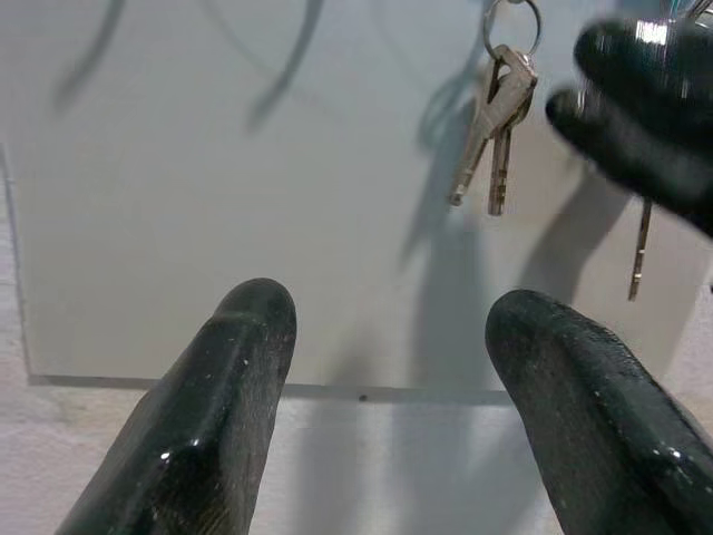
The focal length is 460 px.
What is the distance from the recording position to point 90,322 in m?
0.190

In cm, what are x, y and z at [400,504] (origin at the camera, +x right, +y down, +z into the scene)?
(2.1, 13.5, 25.5)

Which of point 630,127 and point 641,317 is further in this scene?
point 641,317

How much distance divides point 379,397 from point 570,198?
0.415 feet

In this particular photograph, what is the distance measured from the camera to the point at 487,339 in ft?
0.345

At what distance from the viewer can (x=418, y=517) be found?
0.260 m

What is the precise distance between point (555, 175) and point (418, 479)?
174mm

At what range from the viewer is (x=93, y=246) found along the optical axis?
0.178 meters

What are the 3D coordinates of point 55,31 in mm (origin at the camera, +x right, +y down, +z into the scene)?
(-104, -78, 153)

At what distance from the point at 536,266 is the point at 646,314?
6.7 cm

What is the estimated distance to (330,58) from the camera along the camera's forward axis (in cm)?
16.5

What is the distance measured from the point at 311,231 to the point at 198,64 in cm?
7.3

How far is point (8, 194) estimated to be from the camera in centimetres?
17.0

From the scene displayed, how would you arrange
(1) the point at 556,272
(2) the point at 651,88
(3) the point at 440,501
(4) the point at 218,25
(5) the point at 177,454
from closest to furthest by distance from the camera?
(5) the point at 177,454, (2) the point at 651,88, (4) the point at 218,25, (1) the point at 556,272, (3) the point at 440,501

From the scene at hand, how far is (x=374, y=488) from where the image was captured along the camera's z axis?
0.249m

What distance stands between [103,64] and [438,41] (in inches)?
4.67

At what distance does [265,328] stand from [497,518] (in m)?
0.253

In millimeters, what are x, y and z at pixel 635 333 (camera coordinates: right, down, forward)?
(134, 35, 224)

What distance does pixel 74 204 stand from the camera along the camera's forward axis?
17.2 cm

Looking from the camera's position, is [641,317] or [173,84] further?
[641,317]

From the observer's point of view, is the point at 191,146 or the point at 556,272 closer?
the point at 191,146

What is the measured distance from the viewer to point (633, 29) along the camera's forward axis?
11.9 cm

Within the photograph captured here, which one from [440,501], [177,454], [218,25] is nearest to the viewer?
[177,454]
